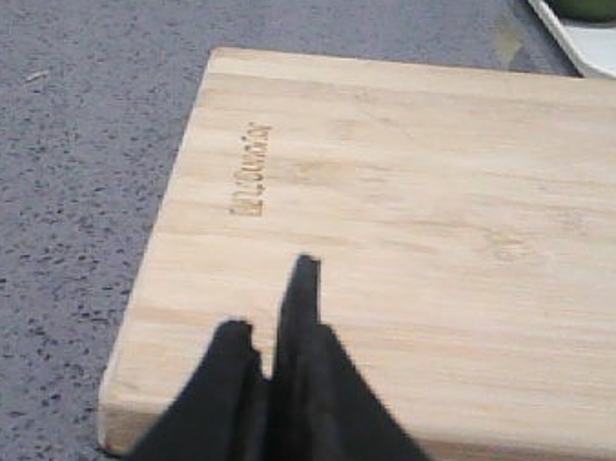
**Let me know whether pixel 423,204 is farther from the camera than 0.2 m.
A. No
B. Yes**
B

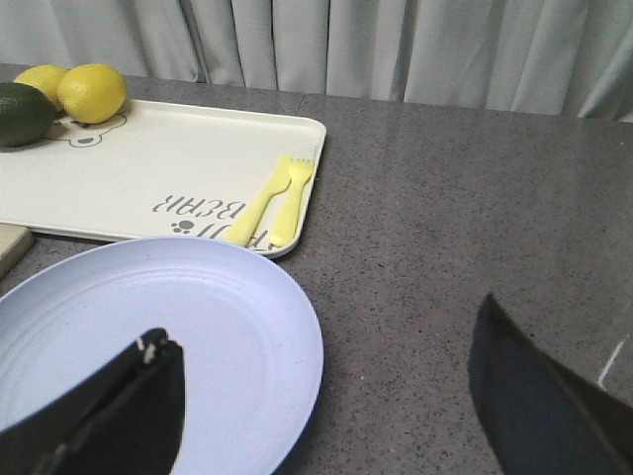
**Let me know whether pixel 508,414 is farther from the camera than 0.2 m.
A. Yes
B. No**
B

